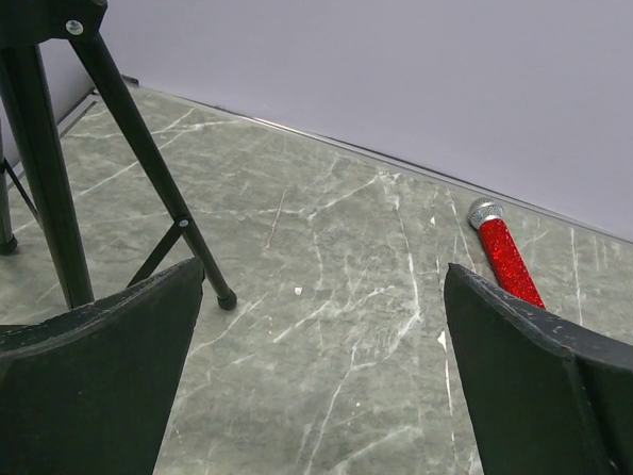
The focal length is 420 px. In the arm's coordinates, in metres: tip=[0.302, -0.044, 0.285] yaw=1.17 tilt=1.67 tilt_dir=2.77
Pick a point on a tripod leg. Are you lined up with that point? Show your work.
Tripod leg: at (25, 91)
Where the gripper would land if lowered vertically: (220, 474)
Offset right in the picture ≈ -0.137 m
Offset up in the picture ≈ 0.074 m
Picture right, in the arm's axes = (cos(yaw), sin(yaw)) = (cos(1.17), sin(1.17)) = (0.390, 0.921)
Picture up, in the arm's axes = (-sin(yaw), cos(yaw)) = (-0.921, 0.390)
Move = offset right × picture right + offset up × picture up = -0.137 × (0.390, 0.921) + 0.074 × (-0.921, 0.390) = (-0.122, -0.097) m
Goal = tip + move = (0.302, -0.044) + (-0.122, -0.097) = (0.180, -0.141) m
Length of the move = √((-0.122)² + (-0.097)²) = 0.156 m
Lined up (within 0.02 m)? 0.156 ≥ 0.02, so no
